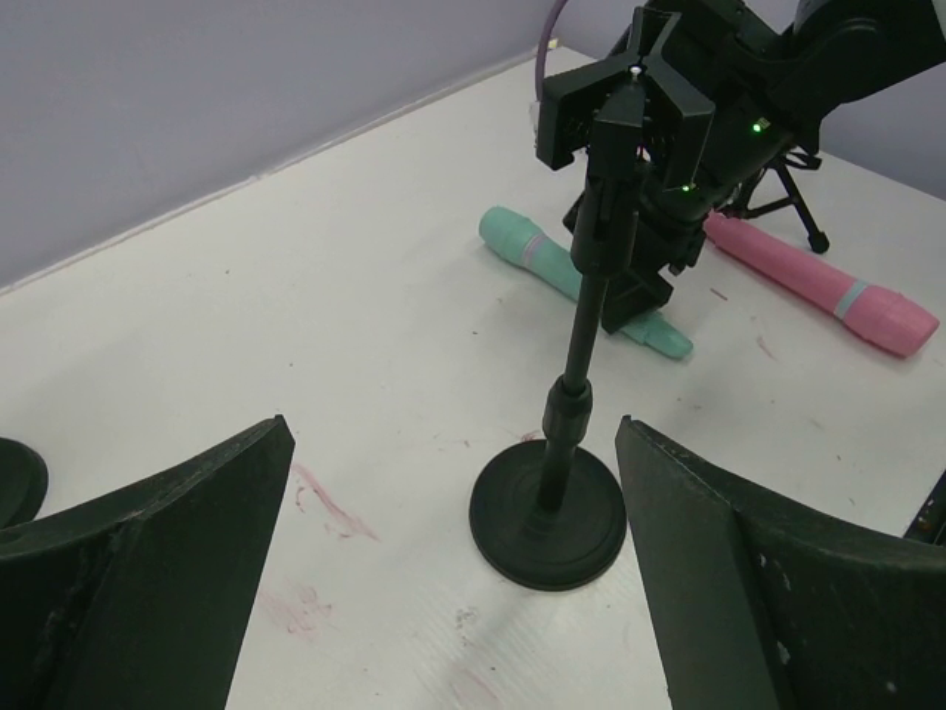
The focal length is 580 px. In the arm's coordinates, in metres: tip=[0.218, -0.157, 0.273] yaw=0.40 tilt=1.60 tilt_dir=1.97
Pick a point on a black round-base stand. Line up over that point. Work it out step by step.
Black round-base stand: at (24, 479)
Spot straight below the gripper: (473, 681)
Gap right in the image ≈ -0.329 m
Gap up in the image ≈ 0.128 m
Image right, in the arm's axes = (cos(yaw), sin(yaw)) = (cos(0.40), sin(0.40)) = (0.921, 0.389)
Image up, in the arm's axes = (-sin(yaw), cos(yaw)) = (-0.389, 0.921)
Move = gap right × image right + gap up × image up = -0.329 × (0.921, 0.389) + 0.128 × (-0.389, 0.921) = (-0.353, -0.010) m
Target = tip + move = (0.218, -0.157) + (-0.353, -0.010) = (-0.135, -0.167) m
Distance to move = √((-0.353)² + (-0.010)²) = 0.353 m
Lined up already (within 0.02 m)? 0.353 ≥ 0.02, so no
